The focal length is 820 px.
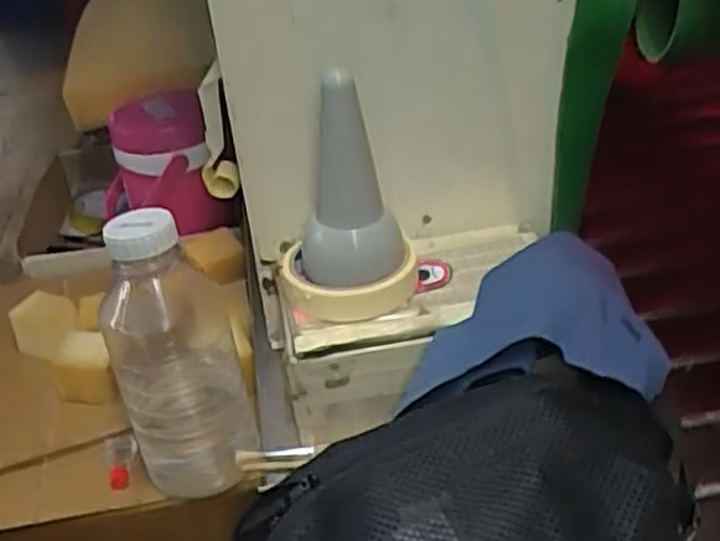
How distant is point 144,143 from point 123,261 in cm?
34.3

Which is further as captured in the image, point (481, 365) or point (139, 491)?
point (139, 491)

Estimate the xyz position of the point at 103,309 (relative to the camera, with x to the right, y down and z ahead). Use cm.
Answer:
(-18.4, 2.8, 58.7)

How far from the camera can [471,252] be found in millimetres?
591

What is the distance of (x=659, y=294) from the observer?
76.1 cm

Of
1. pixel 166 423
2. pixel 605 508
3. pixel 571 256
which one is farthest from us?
pixel 166 423

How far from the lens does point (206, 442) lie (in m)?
0.635

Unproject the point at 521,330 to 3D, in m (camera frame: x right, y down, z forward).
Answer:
(0.091, 0.034, 0.470)

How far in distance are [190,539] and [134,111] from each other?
462mm

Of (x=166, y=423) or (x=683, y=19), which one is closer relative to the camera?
(x=683, y=19)

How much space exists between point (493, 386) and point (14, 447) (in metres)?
0.534

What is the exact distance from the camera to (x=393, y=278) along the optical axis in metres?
0.531

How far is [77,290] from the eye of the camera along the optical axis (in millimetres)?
852

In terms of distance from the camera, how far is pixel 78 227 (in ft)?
3.479

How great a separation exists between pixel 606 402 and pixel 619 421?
0.016 meters

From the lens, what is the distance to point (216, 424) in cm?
63.6

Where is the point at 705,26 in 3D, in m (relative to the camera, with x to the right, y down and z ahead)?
(0.214, -0.151, 0.515)

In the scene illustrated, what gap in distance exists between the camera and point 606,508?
0.400 m

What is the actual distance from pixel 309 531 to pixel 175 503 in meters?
0.250

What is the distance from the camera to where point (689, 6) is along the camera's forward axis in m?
0.506

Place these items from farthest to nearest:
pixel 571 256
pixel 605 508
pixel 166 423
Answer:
pixel 166 423 > pixel 571 256 > pixel 605 508

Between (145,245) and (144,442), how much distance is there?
16.9 cm

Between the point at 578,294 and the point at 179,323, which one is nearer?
the point at 578,294
